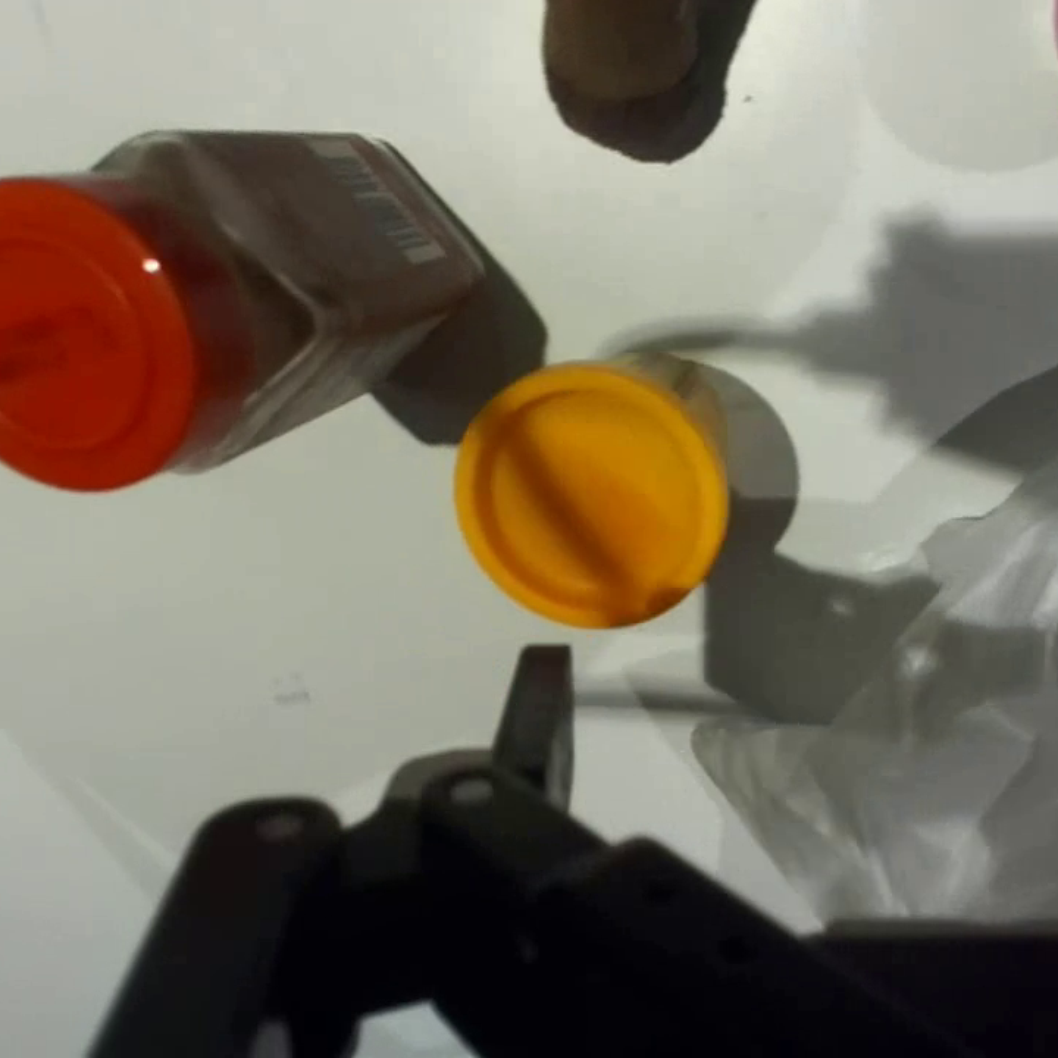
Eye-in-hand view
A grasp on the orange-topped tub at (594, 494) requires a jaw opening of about 5 cm.
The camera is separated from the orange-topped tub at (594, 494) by 20 cm.
